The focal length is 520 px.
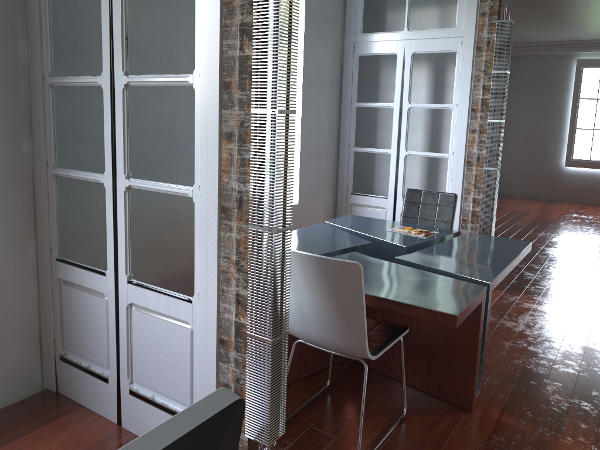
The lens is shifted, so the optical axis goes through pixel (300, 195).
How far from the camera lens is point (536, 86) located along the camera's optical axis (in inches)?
397

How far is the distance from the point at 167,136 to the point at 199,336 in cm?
80

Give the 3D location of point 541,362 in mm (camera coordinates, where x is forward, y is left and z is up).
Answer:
(3248, -1513, -1042)

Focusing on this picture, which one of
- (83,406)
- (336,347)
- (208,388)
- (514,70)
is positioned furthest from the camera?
(514,70)

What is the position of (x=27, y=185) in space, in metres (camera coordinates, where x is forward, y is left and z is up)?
(2.60, 1.37, 0.05)

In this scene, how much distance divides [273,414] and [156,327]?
68 centimetres

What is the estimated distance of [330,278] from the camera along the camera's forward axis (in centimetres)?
210

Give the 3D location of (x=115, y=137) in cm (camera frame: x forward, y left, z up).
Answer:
(223, 79, 25)

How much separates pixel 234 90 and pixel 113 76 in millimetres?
696

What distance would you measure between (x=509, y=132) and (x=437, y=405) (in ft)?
28.9

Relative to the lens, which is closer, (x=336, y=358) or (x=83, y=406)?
(x=83, y=406)

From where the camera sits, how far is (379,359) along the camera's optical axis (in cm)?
303

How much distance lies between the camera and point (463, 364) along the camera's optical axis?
105 inches

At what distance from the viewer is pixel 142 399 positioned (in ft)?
7.63

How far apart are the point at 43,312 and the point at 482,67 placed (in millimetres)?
3689

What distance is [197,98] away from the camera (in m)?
1.94

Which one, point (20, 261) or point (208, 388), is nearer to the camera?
point (208, 388)

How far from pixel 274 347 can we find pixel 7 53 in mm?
1873

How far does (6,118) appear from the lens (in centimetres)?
248

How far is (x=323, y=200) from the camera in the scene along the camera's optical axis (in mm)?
5054

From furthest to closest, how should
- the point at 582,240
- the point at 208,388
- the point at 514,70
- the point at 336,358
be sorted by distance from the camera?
the point at 514,70 > the point at 582,240 > the point at 336,358 > the point at 208,388

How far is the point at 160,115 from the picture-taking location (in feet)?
6.84
